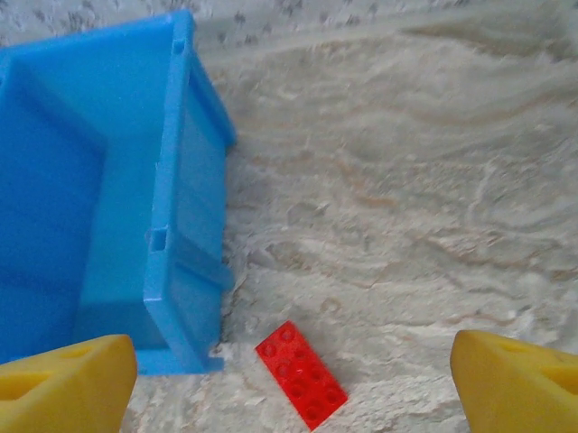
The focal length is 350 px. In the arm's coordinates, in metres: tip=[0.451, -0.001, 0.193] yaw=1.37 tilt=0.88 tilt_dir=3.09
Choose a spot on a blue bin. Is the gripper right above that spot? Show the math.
Blue bin: at (117, 131)
Where the gripper would land: (337, 366)
Offset right in the picture ≈ -0.201 m
Offset up in the picture ≈ 0.219 m
Picture right, in the arm's axes = (cos(yaw), sin(yaw)) = (cos(1.37), sin(1.37)) = (0.199, 0.980)
Picture up, in the arm's axes = (-sin(yaw), cos(yaw)) = (-0.980, 0.199)
Move = offset right × picture right + offset up × picture up = -0.201 × (0.199, 0.980) + 0.219 × (-0.980, 0.199) = (-0.255, -0.153) m
New position = tip + move = (0.451, -0.001) + (-0.255, -0.153) = (0.196, -0.154) m
Length of the move = √((-0.255)² + (-0.153)²) = 0.297 m
Lined up (within 0.02 m)? 0.297 ≥ 0.02, so no
